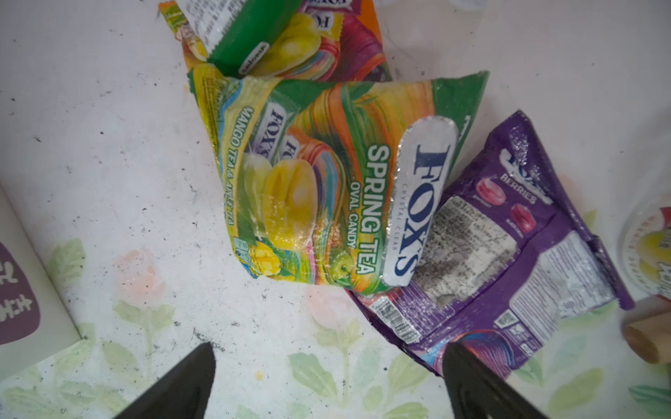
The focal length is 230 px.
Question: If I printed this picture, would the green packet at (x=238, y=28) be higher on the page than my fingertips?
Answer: Yes.

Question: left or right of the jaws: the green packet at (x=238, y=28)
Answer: I'm going with left.

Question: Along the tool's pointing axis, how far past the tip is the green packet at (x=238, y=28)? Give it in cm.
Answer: That'd be 8.9 centimeters.

